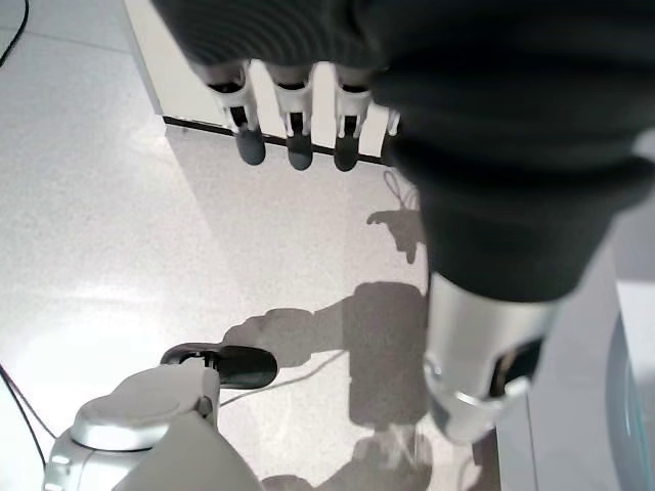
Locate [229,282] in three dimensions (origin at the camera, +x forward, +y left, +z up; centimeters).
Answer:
(54.2, 16.3, -1.9)

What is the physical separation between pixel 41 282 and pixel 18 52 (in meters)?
0.47

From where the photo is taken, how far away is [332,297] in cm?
56.9

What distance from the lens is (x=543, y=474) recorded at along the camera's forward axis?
0.40 m

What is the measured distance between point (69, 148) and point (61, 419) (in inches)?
17.77

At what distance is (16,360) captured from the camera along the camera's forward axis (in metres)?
0.46

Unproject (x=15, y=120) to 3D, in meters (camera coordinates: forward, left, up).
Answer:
(0.560, 0.550, 0.271)

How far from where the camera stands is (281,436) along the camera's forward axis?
490 millimetres

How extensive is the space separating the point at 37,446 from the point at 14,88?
2.038ft

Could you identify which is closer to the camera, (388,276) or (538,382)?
(538,382)

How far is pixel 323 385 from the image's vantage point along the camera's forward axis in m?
0.53

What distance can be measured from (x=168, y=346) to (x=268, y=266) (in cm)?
20.5

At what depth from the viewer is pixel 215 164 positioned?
0.60 metres

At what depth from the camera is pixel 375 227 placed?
0.62 meters

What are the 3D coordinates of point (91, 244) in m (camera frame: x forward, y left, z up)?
(0.518, 0.381, 0.044)

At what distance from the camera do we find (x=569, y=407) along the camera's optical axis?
0.38m

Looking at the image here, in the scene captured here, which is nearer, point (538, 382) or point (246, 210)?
point (538, 382)

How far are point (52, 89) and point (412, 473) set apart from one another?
938 mm

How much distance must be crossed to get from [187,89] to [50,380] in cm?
47.9

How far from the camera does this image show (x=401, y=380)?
554mm
